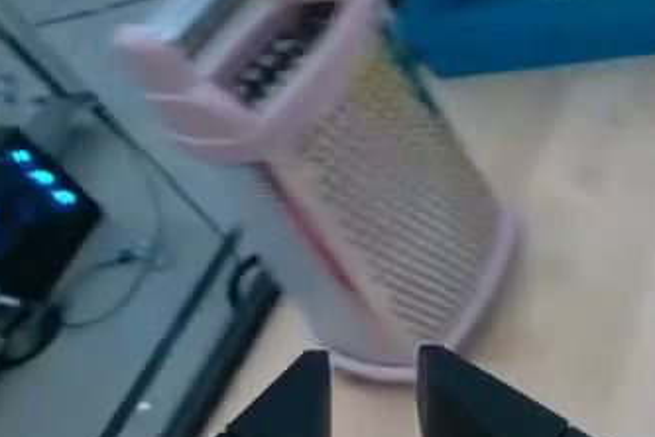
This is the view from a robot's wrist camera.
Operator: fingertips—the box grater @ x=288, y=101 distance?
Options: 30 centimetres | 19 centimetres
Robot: 19 centimetres
